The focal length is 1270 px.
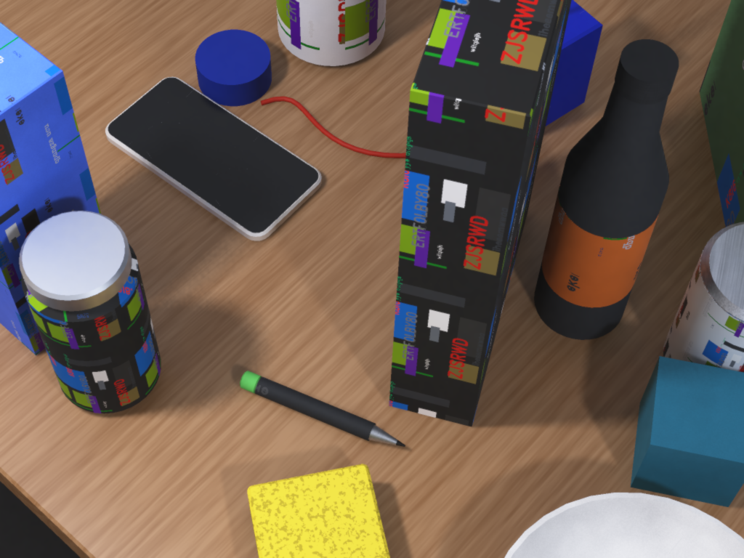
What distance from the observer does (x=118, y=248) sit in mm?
695

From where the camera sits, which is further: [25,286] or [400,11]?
[400,11]

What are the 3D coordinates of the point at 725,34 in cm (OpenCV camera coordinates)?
(24.6, -17.0, 88.1)

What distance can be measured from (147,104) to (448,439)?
33.6 cm

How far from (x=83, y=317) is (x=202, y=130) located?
0.251 m

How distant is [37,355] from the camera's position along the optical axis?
81.1 centimetres

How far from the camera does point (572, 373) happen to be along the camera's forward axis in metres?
0.812

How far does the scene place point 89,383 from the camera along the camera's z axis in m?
0.751

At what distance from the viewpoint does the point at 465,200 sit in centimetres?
60.3

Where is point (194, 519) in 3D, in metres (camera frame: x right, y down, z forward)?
(-0.106, 0.143, 0.752)

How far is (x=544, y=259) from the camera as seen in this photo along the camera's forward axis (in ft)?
2.621

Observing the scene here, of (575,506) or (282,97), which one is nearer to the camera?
(575,506)

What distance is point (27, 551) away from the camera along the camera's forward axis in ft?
5.353

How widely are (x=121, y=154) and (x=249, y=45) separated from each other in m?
0.125

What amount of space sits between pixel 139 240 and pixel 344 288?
0.473 feet

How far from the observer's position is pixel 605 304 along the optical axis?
0.792 metres

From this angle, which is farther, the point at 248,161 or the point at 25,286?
the point at 248,161
